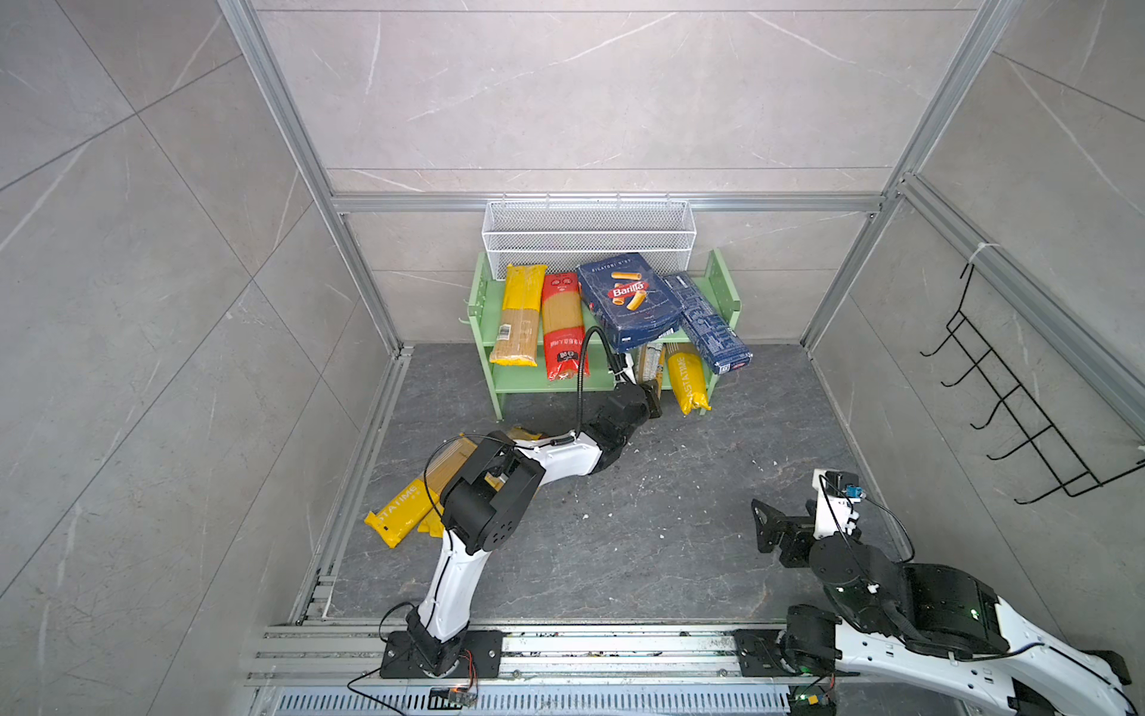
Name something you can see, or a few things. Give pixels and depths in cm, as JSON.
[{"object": "long blue spaghetti box", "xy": [724, 352], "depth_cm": 78.2}, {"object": "yellow top brown spaghetti bag", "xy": [519, 332], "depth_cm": 82.6}, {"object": "blue Barilla rigatoni box", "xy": [637, 305], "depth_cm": 83.4}, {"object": "yellow Pastatime spaghetti bag", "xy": [687, 373], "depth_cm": 94.2}, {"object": "green metal shelf", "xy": [726, 298], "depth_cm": 82.3}, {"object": "black wire hook rack", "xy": [1042, 435], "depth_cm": 63.8}]
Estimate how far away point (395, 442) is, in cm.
103.4
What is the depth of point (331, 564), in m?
0.874
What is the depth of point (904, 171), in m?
0.871
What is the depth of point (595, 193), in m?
0.922
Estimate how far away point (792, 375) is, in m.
1.168
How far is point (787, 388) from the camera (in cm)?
113.4
